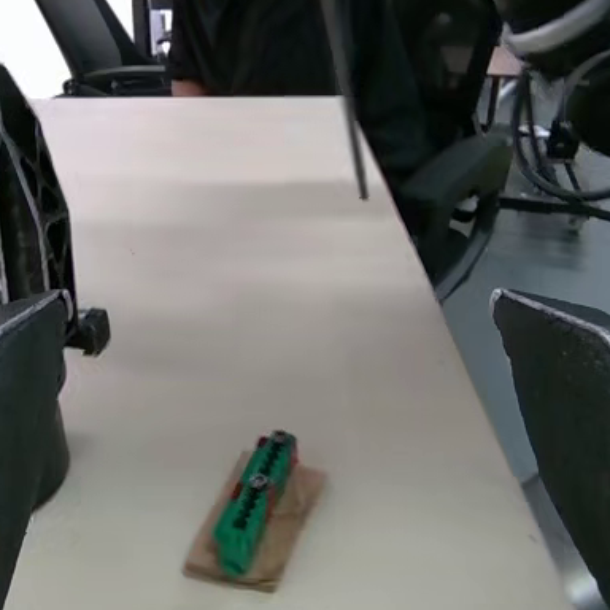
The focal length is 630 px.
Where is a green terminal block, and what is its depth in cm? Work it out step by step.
Location: (262, 480)
Edge pixels: (232, 492), (272, 511)
Size in the image = √((272 - 232)² + (511 - 492)²) = 44 px
True size ≈ 1.3 cm
Distance = focal length × true size / size in the image = 630 × 1.3 / 44 = 18.6 cm
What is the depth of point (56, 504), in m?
0.201
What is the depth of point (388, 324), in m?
0.286
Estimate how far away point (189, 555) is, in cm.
18.2
